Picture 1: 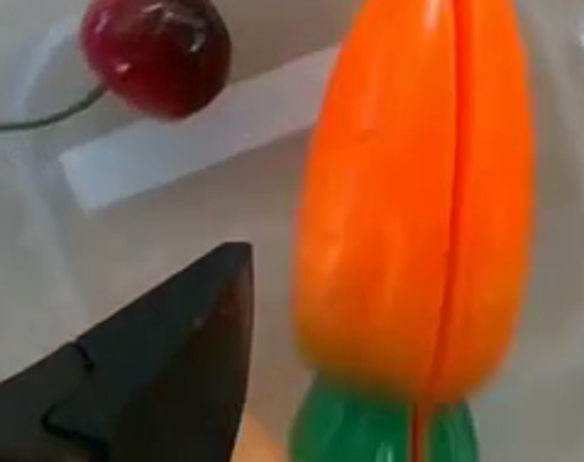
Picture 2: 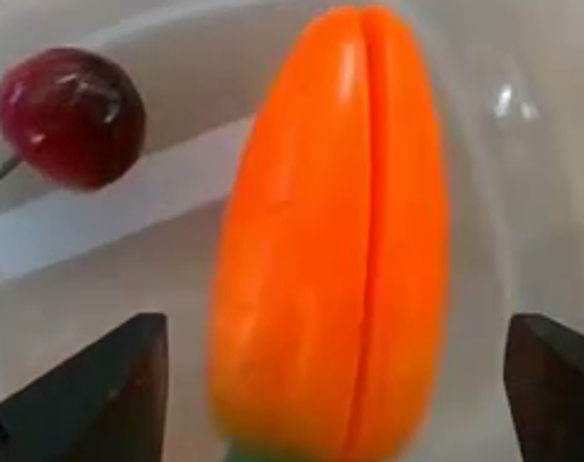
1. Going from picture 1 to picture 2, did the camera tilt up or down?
up
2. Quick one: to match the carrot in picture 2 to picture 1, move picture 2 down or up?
up
